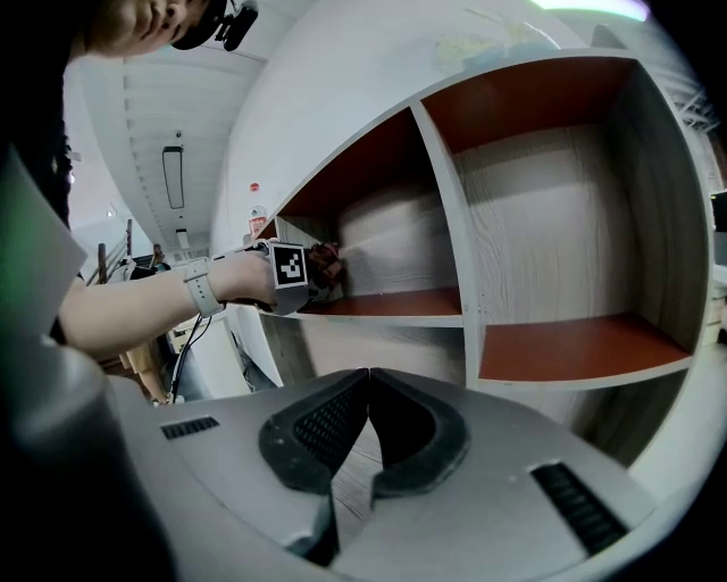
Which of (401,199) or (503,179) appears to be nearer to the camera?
(503,179)

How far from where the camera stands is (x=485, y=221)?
20.7cm

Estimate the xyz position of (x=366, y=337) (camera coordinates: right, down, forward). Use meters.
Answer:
(-0.003, 0.124, 0.412)

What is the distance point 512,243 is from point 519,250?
0.013 meters

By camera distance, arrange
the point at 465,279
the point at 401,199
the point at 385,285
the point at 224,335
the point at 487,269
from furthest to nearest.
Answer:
the point at 224,335 → the point at 385,285 → the point at 401,199 → the point at 487,269 → the point at 465,279

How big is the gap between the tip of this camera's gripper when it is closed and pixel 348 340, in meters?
0.370

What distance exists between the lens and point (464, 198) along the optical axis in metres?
0.176

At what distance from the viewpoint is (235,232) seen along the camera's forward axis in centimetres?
104.0

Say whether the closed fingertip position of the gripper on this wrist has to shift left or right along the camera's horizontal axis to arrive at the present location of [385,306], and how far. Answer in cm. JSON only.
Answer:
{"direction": "right", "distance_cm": 3.2}

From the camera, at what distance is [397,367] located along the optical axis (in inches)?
14.63

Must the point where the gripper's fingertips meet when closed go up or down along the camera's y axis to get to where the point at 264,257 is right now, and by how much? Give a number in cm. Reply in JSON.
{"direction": "up", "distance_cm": 9.0}

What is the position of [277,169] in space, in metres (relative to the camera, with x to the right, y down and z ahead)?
(-0.328, -0.425, 0.514)

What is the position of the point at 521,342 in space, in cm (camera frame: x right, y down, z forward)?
(18.4, 6.7, 15.9)

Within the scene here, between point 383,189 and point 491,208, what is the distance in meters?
0.189

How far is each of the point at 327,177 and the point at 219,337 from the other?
1.411 meters

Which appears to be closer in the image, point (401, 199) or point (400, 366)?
point (401, 199)

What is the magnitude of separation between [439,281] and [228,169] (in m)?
1.798

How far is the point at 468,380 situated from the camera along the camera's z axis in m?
0.141

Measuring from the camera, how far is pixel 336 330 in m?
0.485

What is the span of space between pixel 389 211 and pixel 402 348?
277 millimetres

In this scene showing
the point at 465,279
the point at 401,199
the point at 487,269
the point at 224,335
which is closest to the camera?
the point at 465,279

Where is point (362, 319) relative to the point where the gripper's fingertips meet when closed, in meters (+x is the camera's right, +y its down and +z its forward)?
(0.001, -0.011, 0.107)

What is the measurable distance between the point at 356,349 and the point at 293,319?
1.042 feet

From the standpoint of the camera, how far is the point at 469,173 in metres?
0.203

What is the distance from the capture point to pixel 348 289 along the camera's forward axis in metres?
0.413

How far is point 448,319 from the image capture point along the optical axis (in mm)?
145

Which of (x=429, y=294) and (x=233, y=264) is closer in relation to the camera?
(x=233, y=264)
